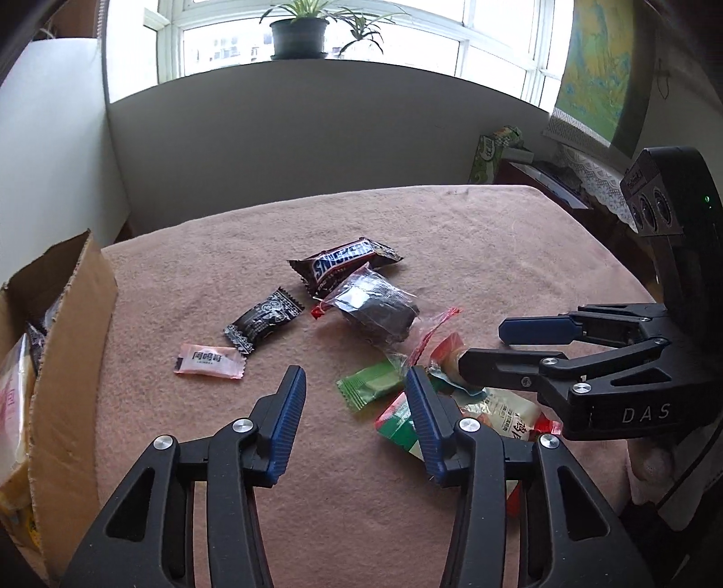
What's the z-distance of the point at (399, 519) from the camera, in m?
Close to 0.100 metres.
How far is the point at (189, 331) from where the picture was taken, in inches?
The point at (189, 331) sits about 6.6 inches away.
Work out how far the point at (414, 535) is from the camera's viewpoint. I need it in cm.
I'd say 9.4 centimetres.
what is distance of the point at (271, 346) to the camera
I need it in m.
Maybe 0.167 metres.
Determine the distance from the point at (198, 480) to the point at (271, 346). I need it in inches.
I get 4.3 inches.
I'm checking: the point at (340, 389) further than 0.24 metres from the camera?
no
